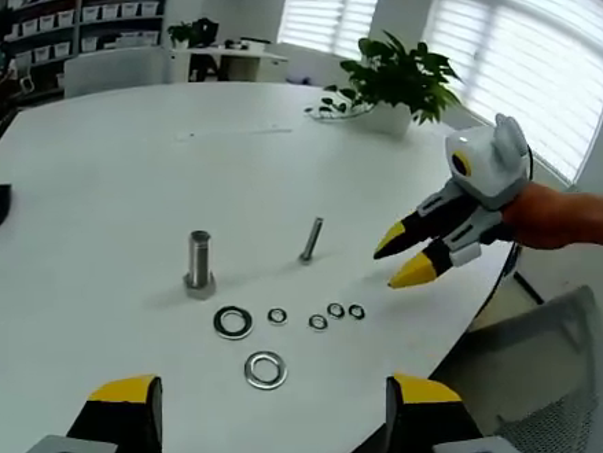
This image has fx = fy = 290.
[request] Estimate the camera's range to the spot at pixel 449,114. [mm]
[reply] The depth is 2523 mm.
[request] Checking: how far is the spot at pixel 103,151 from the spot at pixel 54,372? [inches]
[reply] Looks like 16.9 in.
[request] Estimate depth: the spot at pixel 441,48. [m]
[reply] 2.362 m.
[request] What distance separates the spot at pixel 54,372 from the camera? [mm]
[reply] I'd estimate 151 mm.
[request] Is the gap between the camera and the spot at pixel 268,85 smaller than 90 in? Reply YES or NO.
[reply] YES
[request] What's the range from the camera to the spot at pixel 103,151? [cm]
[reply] It's roughly 44.3 cm from the lens.
